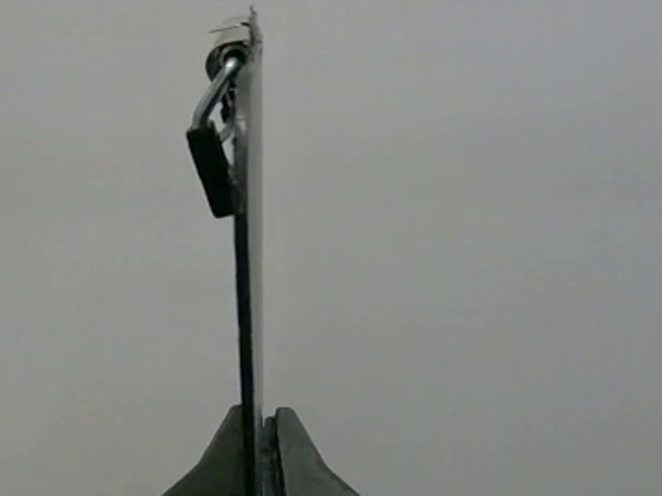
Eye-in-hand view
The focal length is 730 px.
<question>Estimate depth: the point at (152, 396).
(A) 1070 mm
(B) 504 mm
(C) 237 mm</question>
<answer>(B)</answer>
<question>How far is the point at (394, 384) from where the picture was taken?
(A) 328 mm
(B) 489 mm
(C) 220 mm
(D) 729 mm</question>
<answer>(B)</answer>
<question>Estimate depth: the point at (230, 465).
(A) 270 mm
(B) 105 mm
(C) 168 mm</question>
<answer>(B)</answer>
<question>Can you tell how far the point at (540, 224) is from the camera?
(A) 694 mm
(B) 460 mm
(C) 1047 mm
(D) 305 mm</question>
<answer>(B)</answer>
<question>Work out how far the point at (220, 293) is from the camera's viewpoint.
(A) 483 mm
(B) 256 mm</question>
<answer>(A)</answer>
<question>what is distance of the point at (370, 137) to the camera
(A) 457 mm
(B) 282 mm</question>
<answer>(A)</answer>
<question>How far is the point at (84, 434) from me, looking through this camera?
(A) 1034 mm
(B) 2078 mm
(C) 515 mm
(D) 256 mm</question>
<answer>(C)</answer>
